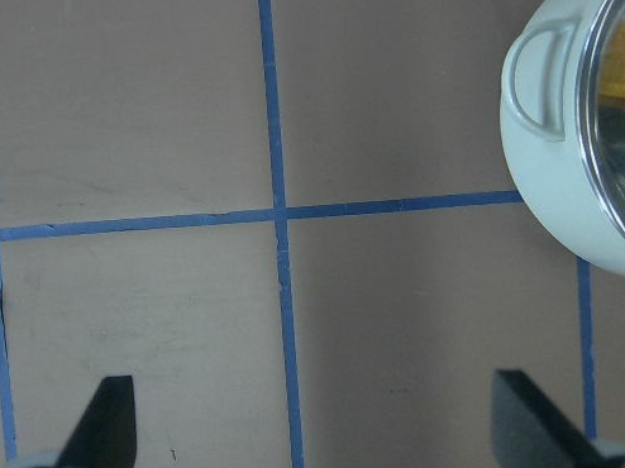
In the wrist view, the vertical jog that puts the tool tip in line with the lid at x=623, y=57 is 11.0cm up.
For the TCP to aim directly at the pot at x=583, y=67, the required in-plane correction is 17.1cm right and 10.1cm up.
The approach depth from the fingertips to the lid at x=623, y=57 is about 21.9cm.
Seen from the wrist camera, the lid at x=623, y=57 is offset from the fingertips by 21.5cm right.
